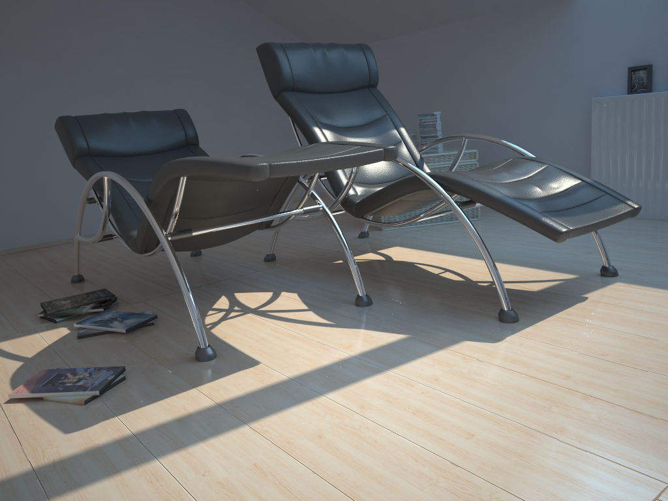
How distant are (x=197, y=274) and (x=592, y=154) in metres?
2.75

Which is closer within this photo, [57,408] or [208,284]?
[57,408]

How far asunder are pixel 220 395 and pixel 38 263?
2.92m

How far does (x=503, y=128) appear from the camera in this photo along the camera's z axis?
4.62 metres

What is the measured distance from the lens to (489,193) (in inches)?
87.7

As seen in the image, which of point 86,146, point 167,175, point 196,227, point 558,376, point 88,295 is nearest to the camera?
point 558,376

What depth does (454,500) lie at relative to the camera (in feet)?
3.98

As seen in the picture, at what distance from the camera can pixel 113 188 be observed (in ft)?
9.41

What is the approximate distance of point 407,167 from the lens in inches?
96.3

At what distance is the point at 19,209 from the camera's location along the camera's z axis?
4.58 m

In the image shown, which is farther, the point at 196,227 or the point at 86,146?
the point at 86,146

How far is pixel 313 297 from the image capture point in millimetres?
2719

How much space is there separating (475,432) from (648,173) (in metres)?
2.94

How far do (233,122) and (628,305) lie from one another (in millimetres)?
4252

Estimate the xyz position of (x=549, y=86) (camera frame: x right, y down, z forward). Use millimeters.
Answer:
(1581, -1203, 4242)

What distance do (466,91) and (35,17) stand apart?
3.47m

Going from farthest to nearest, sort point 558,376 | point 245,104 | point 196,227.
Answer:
1. point 245,104
2. point 196,227
3. point 558,376

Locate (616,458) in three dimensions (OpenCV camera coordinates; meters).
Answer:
(0.64, 0.47, 1.30)

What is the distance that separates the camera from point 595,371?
1.73m

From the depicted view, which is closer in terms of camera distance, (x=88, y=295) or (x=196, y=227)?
(x=196, y=227)

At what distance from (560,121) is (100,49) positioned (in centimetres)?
371

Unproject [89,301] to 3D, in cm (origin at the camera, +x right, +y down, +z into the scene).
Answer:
(-117, 24, 276)

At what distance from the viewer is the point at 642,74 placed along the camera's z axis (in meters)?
3.68
